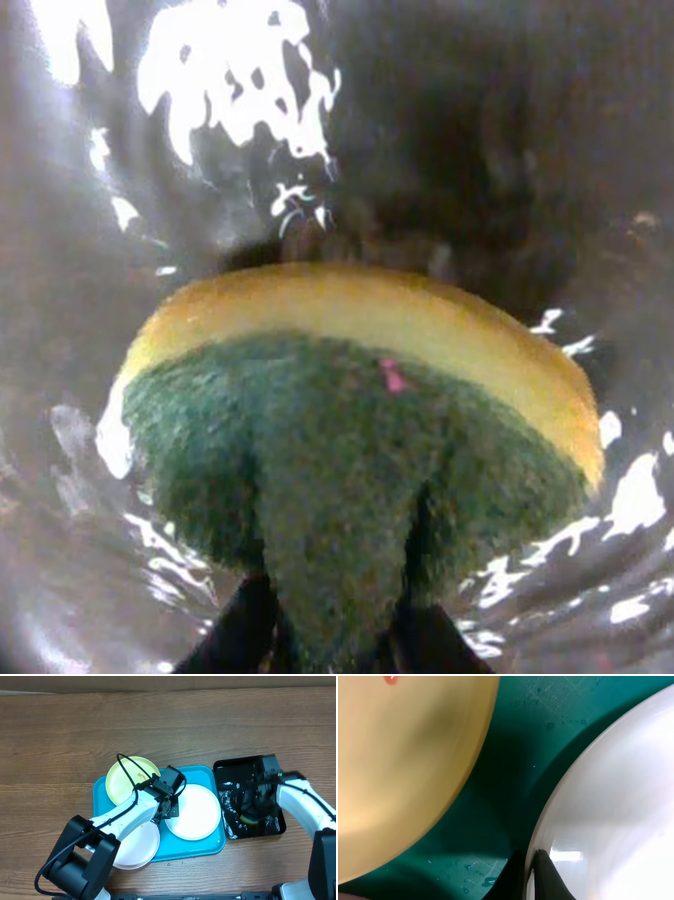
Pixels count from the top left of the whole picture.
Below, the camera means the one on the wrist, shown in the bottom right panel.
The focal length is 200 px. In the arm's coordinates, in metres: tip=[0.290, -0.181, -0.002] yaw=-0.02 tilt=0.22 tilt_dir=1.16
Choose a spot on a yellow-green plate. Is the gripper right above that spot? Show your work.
Yellow-green plate: pixel (404, 769)
Going straight down, the gripper lands at: (527, 853)
Gap right in the image ≈ -0.051 m
Gap up in the image ≈ 0.042 m
Image right, in the arm's axes = (cos(yaw), sin(yaw)) = (cos(-0.02), sin(-0.02)) = (1.000, -0.020)
Image up, in the arm's axes = (-sin(yaw), cos(yaw)) = (0.020, 1.000)
Move = gap right * image right + gap up * image up = -0.051 * (1.000, -0.020) + 0.042 * (0.020, 1.000) = (-0.050, 0.043) m
New position = tip + move = (0.290, -0.181) + (-0.050, 0.043) = (0.240, -0.138) m
Distance to move = sqrt((-0.050)^2 + 0.043^2) = 0.066 m
Lined up (within 0.02 m)? 0.066 >= 0.02, so no
